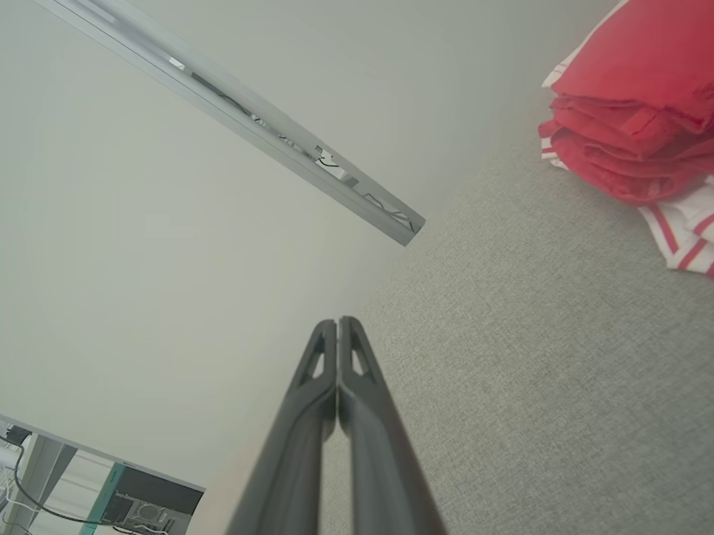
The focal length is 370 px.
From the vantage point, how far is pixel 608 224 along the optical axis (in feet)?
0.732

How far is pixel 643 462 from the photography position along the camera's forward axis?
14.5 centimetres

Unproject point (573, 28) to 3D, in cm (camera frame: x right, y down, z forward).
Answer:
(35.9, -39.6, 64.5)

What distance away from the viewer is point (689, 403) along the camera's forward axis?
144 millimetres

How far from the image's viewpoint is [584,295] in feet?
0.683

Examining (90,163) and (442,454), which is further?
(90,163)

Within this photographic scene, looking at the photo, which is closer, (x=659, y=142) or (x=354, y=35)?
(x=659, y=142)

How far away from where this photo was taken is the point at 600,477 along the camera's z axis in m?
0.154

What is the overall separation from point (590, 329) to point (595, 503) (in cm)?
8.3

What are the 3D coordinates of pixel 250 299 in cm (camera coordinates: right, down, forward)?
(-23.8, 7.2, 80.0)

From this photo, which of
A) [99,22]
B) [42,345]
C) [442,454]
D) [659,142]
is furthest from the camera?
[42,345]

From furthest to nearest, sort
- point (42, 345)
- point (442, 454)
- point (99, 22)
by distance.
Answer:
point (42, 345), point (99, 22), point (442, 454)

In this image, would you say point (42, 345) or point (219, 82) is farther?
point (42, 345)

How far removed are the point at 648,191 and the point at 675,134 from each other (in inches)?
1.27

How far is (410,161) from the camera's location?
720 millimetres

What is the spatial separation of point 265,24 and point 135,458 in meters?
1.094

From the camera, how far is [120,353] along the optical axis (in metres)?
0.819

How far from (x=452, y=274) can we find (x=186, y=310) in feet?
2.174

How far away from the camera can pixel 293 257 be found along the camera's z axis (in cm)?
77.1

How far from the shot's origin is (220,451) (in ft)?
3.143

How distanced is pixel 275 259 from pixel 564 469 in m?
0.671

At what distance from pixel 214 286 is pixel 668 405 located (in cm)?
76.7

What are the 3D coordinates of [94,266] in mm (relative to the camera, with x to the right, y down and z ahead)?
(-552, -4, 738)
